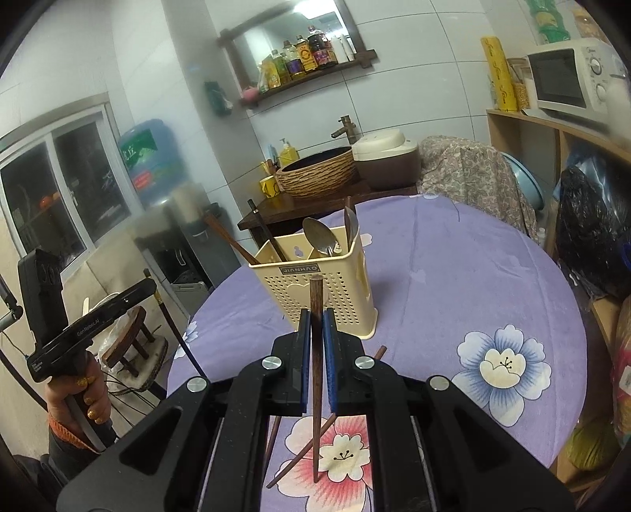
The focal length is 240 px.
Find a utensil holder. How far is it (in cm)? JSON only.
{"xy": [347, 286], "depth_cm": 27.9}
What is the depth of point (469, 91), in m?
0.805
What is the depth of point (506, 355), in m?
0.215
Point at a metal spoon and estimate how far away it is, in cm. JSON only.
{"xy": [320, 237], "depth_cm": 32.1}
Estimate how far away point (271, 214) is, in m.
1.004
